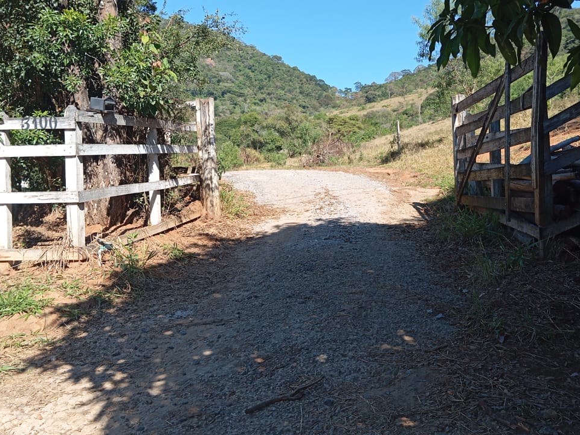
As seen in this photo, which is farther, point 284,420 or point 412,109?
point 412,109

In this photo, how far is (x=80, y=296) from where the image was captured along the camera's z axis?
5771 millimetres

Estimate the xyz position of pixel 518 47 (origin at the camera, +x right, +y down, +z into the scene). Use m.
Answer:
(0.97, -0.73, 2.18)

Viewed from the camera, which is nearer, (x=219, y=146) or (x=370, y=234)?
(x=370, y=234)

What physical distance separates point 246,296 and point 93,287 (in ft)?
5.79

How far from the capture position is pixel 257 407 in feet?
10.9

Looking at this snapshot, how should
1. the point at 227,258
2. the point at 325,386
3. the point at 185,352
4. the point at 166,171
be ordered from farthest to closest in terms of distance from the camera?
the point at 166,171, the point at 227,258, the point at 185,352, the point at 325,386

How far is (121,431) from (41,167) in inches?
293

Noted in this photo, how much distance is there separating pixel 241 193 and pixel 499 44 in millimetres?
10624

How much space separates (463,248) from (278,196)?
642cm

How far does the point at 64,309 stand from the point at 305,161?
809 inches

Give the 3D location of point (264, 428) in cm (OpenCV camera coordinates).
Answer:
(-15, 124, 310)

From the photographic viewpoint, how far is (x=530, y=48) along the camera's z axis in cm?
2564

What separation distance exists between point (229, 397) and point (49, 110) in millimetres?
8057

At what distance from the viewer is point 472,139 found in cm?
756

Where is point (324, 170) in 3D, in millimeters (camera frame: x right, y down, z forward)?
(1354, -1835, 20267)

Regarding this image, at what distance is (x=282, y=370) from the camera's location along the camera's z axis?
381cm

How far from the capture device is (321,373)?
3716 mm

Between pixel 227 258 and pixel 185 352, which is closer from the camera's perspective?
pixel 185 352

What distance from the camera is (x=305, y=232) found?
27.5 feet

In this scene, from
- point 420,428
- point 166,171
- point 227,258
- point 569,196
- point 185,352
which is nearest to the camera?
point 420,428

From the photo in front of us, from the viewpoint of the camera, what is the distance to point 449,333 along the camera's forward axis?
4.26m

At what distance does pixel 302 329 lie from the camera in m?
4.54
